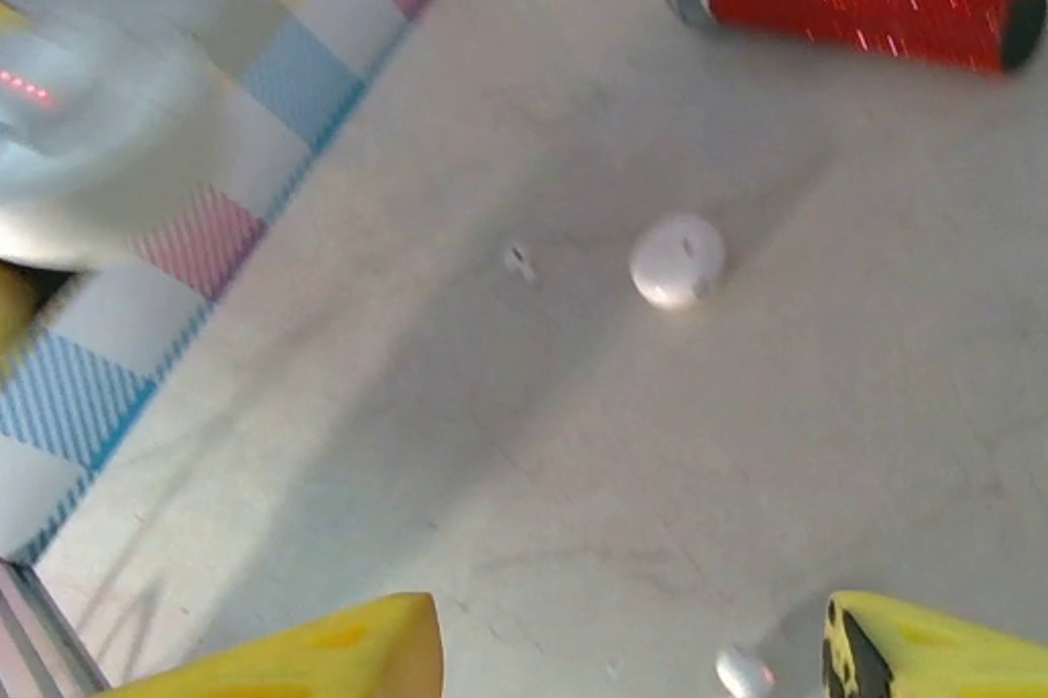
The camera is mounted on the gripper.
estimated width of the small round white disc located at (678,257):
4.8 centimetres.
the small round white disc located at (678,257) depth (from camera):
38.8 centimetres.
